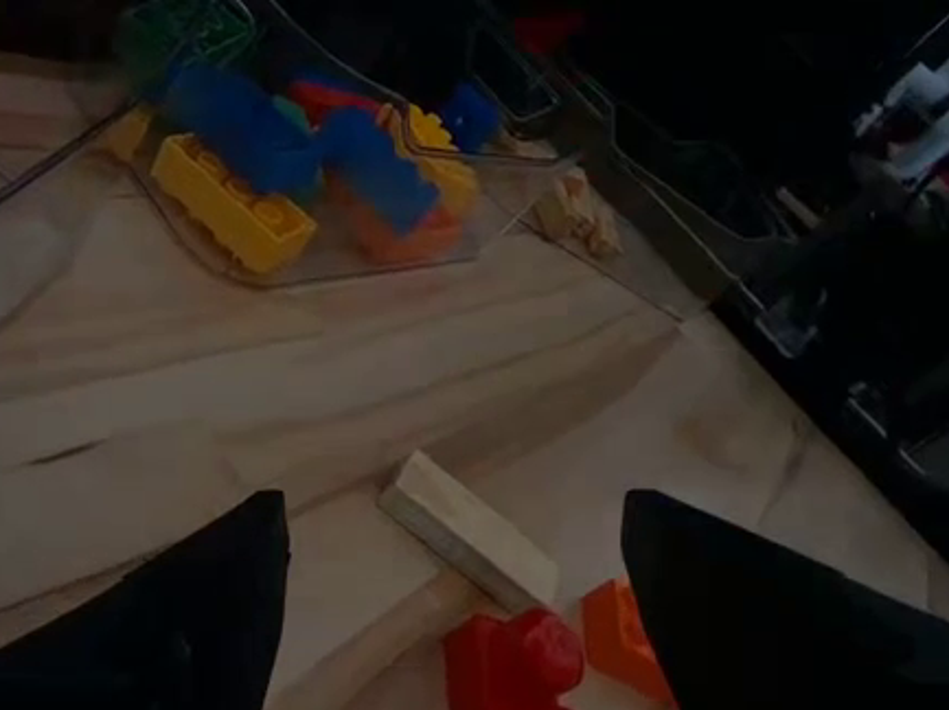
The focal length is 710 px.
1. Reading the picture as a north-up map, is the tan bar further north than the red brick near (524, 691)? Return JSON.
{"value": "yes"}
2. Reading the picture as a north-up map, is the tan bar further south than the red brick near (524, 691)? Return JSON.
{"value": "no"}
